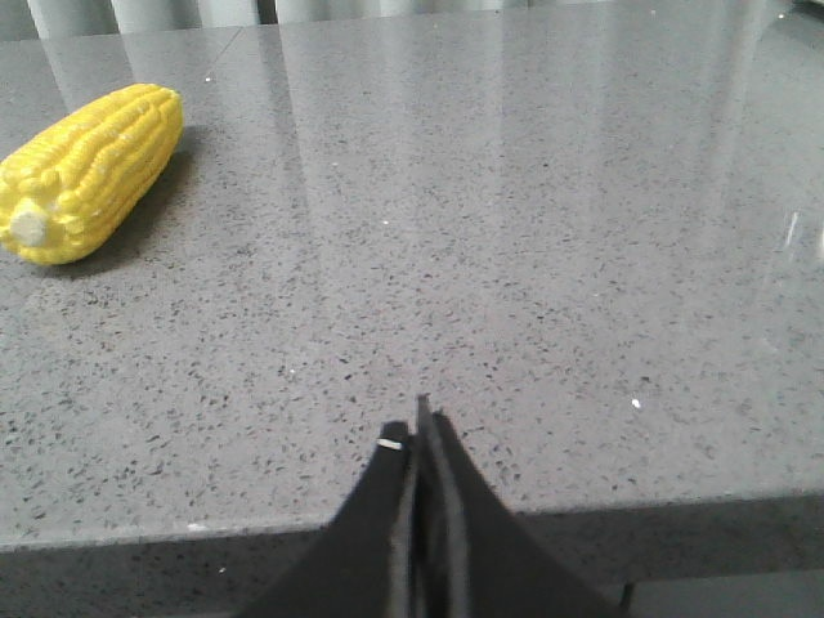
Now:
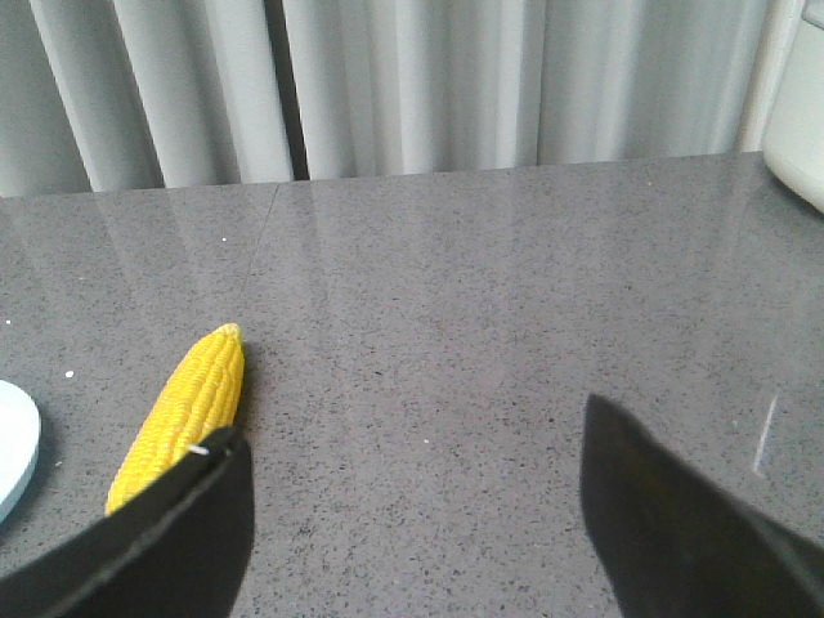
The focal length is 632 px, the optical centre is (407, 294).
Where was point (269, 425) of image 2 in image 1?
[210, 180]
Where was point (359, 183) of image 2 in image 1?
[332, 23]
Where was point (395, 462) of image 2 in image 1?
[358, 200]
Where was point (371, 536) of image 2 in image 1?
[324, 253]
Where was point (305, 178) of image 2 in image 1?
[273, 22]
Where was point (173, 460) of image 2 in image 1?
[72, 148]
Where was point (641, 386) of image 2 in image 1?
[652, 137]
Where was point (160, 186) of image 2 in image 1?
[113, 32]
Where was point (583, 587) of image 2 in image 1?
[586, 280]
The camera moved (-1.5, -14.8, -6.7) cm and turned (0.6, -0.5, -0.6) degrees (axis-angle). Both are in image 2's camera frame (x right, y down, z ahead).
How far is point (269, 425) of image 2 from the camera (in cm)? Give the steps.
Match in image 1: (210, 180)
Lens distortion: small
With the camera's turn undone = (210, 180) rotated by (-0.6, 0.5, 0.6) degrees = (218, 185)
Disparity in y = 185 − 425 = -240 px
Pixels from centre = 185 − 294 = -109 px
Depth = (focal length × move down − pixels from centre × move ahead) / disparity = (632 × (-14.8) − (-109) × (-6.7)) / (-240) = (-9353.6 − 730.3) / (-240) = -10083.9 / (-240) = 42.0 cm
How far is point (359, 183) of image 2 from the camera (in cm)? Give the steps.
Match in image 1: (332, 23)
Lens distortion: small
With the camera's turn undone = (332, 23) rotated by (-0.6, 0.5, 0.6) degrees = (341, 30)
Disparity in y = 30 − 183 = -153 px
Pixels from centre = 30 − 294 = -264 px
Depth = (focal length × move down − pixels from centre × move ahead) / disparity = (632 × (-14.8) − (-264) × (-6.7)) / (-153) = (-9353.6 − 1768.8) / (-153) = -11122.4 / (-153) = 72.7 cm
